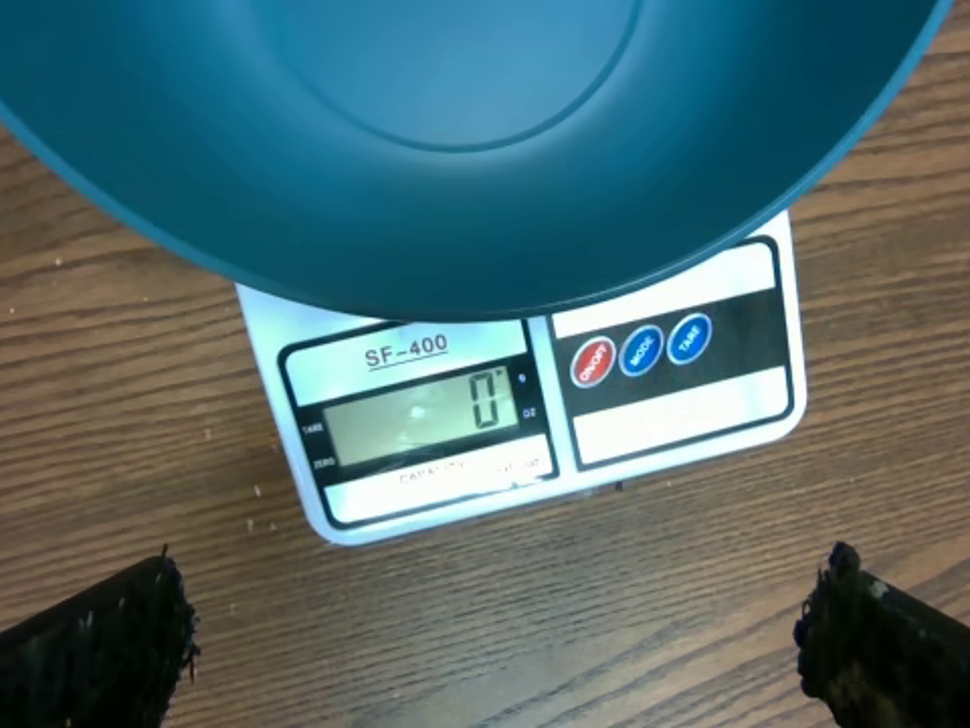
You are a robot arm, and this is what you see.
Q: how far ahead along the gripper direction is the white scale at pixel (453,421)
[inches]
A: 3.5 in
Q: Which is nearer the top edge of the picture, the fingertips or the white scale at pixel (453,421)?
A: the white scale at pixel (453,421)
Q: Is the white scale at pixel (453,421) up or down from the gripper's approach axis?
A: down
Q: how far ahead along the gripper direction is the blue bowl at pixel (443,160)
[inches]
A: 4.2 in
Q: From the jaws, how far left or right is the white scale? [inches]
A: 0.6 in left
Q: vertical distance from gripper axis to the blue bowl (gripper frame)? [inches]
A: 1.8 in up
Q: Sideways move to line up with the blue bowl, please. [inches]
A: 0.7 in left
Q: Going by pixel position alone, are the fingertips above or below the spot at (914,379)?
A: below
